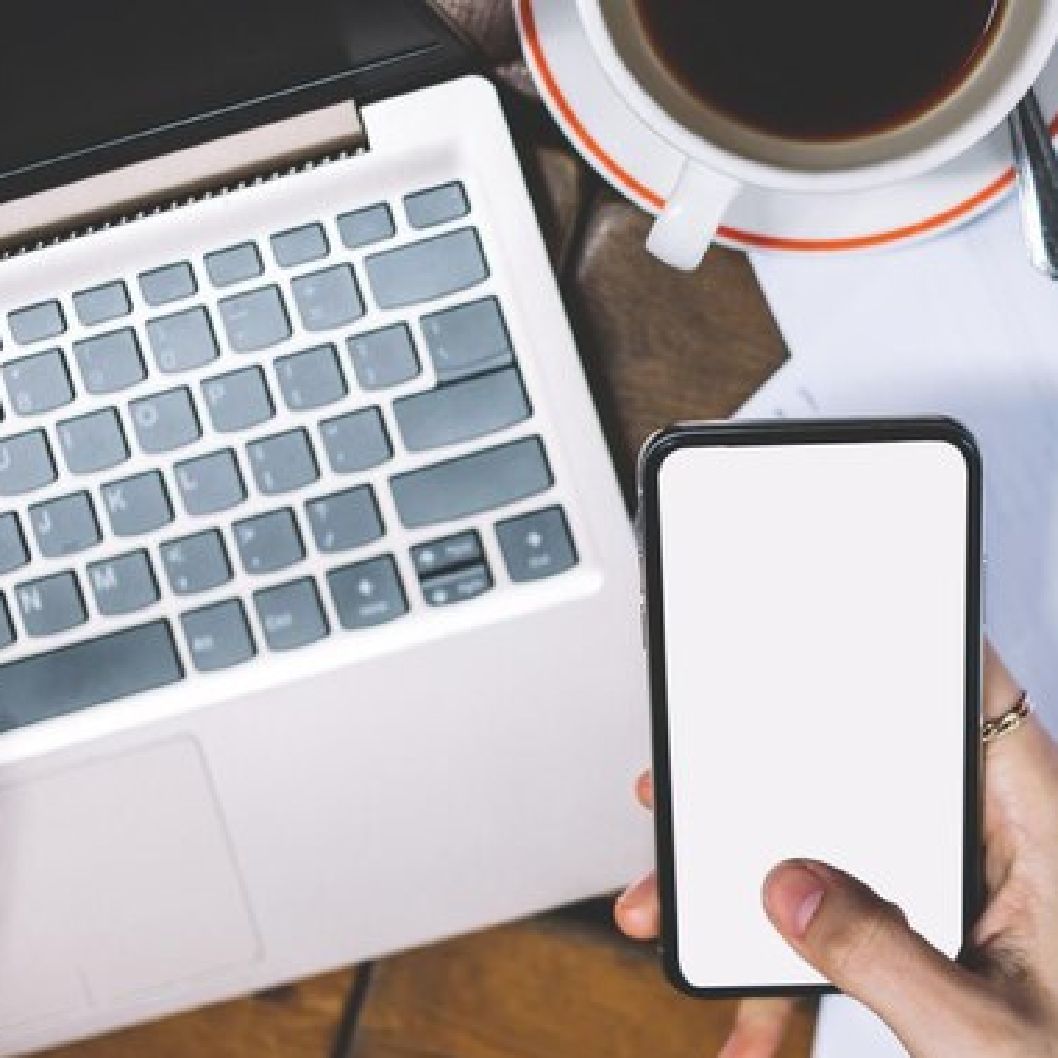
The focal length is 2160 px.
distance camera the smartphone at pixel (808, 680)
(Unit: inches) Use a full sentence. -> Seen from the camera, the smartphone at pixel (808, 680) lies at a depth of 23.1 inches.
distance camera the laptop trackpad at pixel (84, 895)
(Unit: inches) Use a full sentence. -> Seen from the camera, the laptop trackpad at pixel (84, 895) lies at a depth of 24.5 inches.
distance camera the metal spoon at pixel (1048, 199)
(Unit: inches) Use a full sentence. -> Seen from the camera, the metal spoon at pixel (1048, 199) lies at a depth of 23.4 inches.
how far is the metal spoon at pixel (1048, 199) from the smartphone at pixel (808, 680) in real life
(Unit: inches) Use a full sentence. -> Measured point to point, the smartphone at pixel (808, 680) and the metal spoon at pixel (1048, 199) are 5.8 inches apart.
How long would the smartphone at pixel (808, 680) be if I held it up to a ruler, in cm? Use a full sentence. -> Based on the photo, the length of the smartphone at pixel (808, 680) is estimated at 15.4 centimetres.
